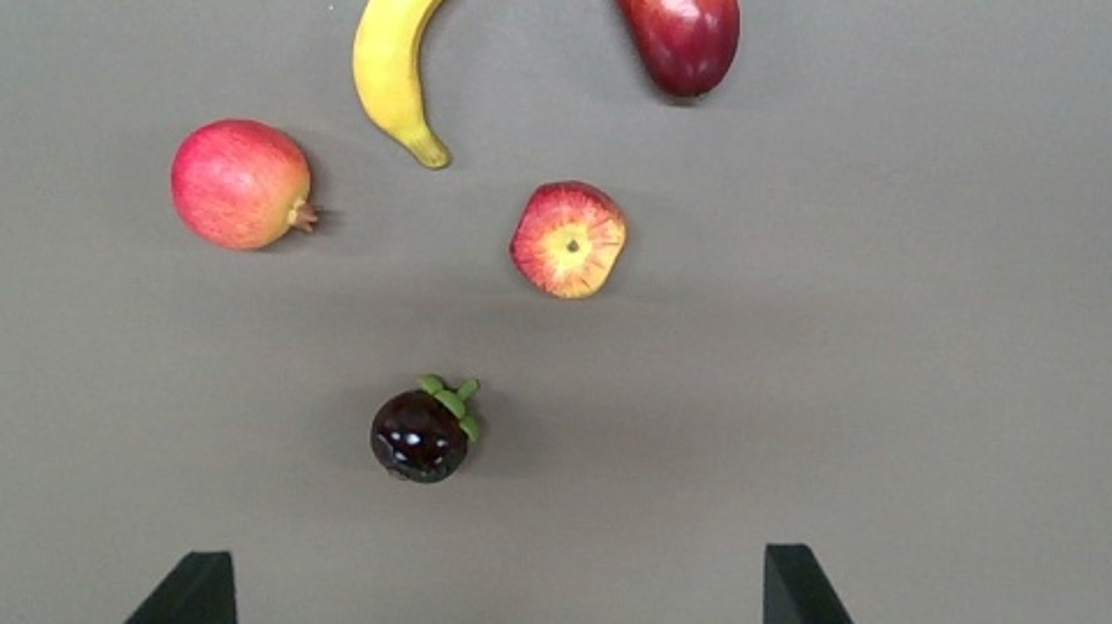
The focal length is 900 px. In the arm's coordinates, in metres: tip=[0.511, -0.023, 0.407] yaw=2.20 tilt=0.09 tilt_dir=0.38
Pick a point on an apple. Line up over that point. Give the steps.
Apple: pixel (569, 239)
Where the gripper would land: (558, 228)
Gap right in the picture ≈ 0.005 m
Gap up in the picture ≈ -0.006 m
Picture right, in the arm's axes = (cos(yaw), sin(yaw)) = (cos(2.20), sin(2.20)) = (-0.589, 0.808)
Picture up, in the arm's axes = (-sin(yaw), cos(yaw)) = (-0.808, -0.589)
Move = gap right × picture right + gap up × picture up = 0.005 × (-0.589, 0.808) + (-0.006) × (-0.808, -0.589) = (0.002, 0.008) m
Goal = tip + move = (0.511, -0.023) + (0.002, 0.008) = (0.513, -0.015) m
Length of the move = √(0.002² + 0.008²) = 0.008 m
Lined up before moving (within 0.02 m)? 0.008 < 0.02, so yes
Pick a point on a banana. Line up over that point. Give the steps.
Banana: pixel (435, 1)
Where the gripper would land: (558, 228)
Gap right in the picture ≈ -0.071 m
Gap up in the picture ≈ 0.131 m
Picture right, in the arm's axes = (cos(yaw), sin(yaw)) = (cos(2.20), sin(2.20)) = (-0.589, 0.808)
Picture up, in the arm's axes = (-sin(yaw), cos(yaw)) = (-0.808, -0.589)
Move = gap right × picture right + gap up × picture up = -0.071 × (-0.589, 0.808) + 0.131 × (-0.808, -0.589) = (-0.064, -0.135) m
Goal = tip + move = (0.511, -0.023) + (-0.064, -0.135) = (0.447, -0.158) m
Length of the move = √((-0.064)² + (-0.135)²) = 0.149 m
Lined up before moving (within 0.02 m)? 0.149 ≥ 0.02, so no
